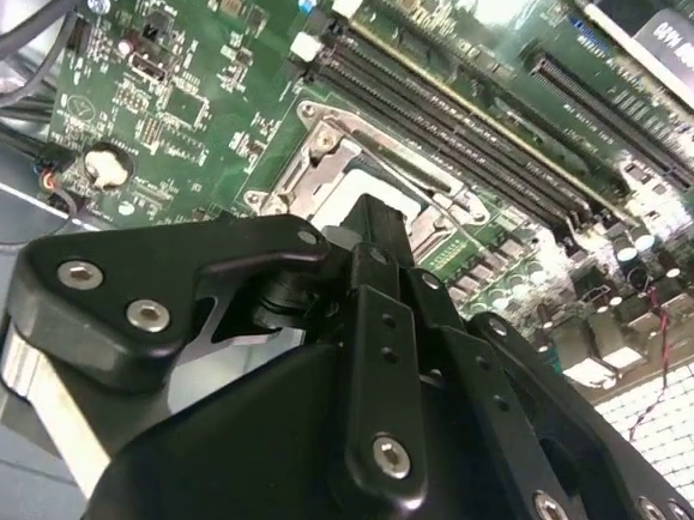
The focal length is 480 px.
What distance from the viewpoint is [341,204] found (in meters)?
0.222

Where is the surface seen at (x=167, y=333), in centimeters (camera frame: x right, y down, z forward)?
(-2.6, 1.1, 7.0)

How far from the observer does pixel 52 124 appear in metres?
0.216

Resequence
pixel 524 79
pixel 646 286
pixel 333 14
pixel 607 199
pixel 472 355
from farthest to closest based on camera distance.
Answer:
pixel 646 286 → pixel 607 199 → pixel 524 79 → pixel 333 14 → pixel 472 355

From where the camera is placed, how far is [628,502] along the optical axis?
7.8 cm

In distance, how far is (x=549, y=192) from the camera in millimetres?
210

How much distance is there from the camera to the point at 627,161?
0.200 meters

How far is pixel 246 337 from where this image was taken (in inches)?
4.22

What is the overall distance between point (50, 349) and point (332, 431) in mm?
43

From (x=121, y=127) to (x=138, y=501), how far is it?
0.201 meters

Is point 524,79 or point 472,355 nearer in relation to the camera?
point 472,355

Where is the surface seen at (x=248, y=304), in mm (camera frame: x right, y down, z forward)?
(-22, 10, 107)

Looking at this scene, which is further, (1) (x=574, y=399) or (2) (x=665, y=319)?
(2) (x=665, y=319)

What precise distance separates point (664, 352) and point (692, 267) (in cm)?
4.4

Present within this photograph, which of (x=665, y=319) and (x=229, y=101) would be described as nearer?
(x=229, y=101)

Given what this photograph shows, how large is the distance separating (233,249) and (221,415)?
37mm

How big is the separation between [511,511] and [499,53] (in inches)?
6.34

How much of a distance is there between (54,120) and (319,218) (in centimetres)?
13.1

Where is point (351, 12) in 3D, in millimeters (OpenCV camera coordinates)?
(2, -81, 153)

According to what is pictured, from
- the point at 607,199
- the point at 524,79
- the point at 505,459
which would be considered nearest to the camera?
the point at 505,459

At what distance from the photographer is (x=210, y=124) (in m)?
0.209

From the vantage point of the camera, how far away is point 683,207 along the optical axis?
0.214 m

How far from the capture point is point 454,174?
21.3cm
